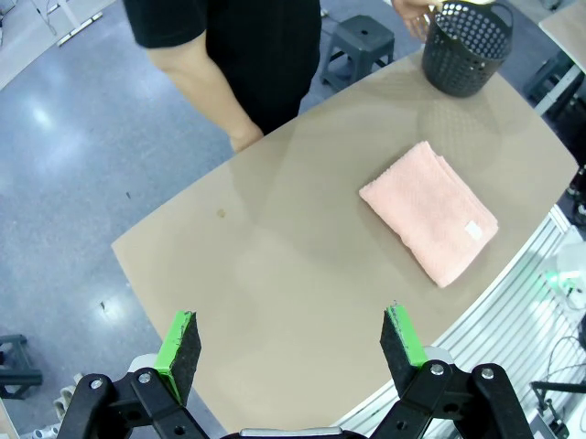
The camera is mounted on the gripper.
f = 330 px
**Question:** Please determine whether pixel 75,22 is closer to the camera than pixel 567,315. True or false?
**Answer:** false

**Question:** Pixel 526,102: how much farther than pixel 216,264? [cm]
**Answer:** 13.4

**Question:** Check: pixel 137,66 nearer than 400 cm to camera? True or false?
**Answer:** true

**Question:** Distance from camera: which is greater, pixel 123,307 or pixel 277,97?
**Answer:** pixel 123,307

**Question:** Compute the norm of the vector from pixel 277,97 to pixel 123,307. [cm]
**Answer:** 134.3

